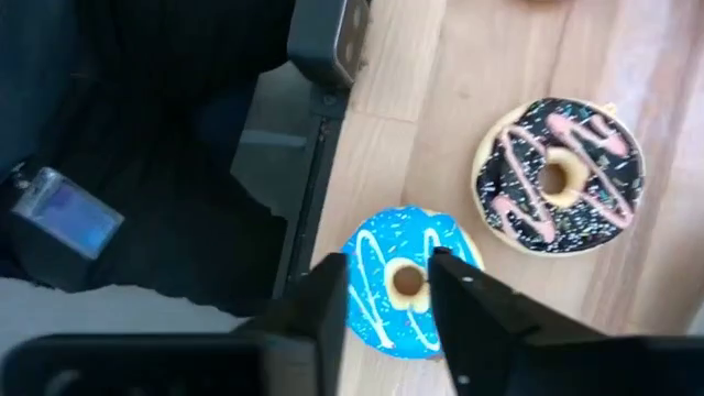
Prompt: Is the chocolate donut @ x=559, y=175 less or more of a hazard to an arm working on the right side of the view than to one on the left?
Response: more

Prompt: Which arrow key, right or left, moves a cursor on this image from the blue donut @ x=402, y=279 toward the chocolate donut @ x=559, y=175?
Response: right

Prompt: If you pan a magnifier upward starting at the photo's bottom edge, which of the blue donut @ x=402, y=279 or the chocolate donut @ x=559, y=175 does it pass over first?
Response: the blue donut

